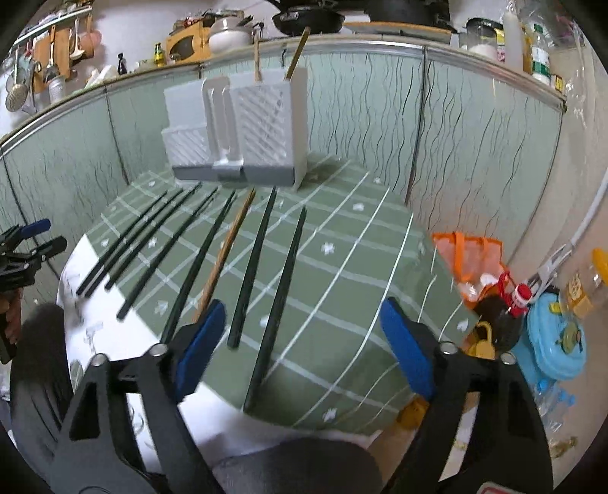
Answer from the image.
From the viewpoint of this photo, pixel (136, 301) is 18.8 cm away.
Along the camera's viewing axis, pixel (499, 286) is 36.8 cm out.
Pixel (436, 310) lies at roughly 20.3 cm from the camera.
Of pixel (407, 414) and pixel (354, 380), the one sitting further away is pixel (407, 414).
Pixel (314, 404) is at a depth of 14.3 cm.
